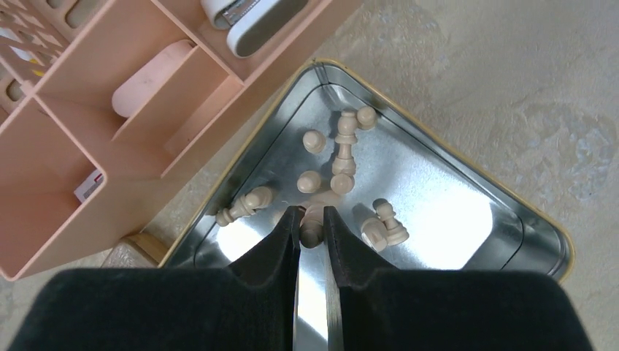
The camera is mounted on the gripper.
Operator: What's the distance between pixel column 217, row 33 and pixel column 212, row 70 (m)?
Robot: 0.025 meters
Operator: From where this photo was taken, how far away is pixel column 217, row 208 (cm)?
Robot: 21.9 centimeters
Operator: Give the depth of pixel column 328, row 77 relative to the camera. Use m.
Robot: 0.219 meters
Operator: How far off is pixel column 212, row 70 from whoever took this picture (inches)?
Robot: 8.2 inches
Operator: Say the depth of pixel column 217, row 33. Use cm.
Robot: 20.7 centimeters
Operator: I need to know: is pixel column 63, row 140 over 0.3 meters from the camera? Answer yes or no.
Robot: No
